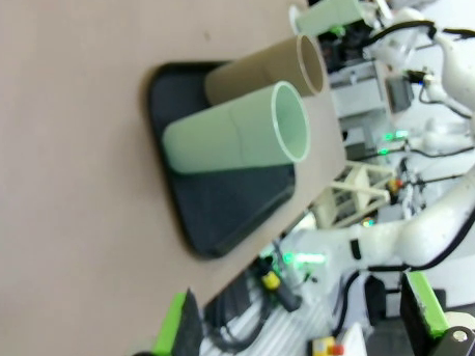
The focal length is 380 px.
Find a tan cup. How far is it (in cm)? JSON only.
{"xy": [294, 60], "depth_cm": 46.7}
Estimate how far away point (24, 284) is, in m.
0.257
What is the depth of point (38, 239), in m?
0.281
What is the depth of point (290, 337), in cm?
92.4
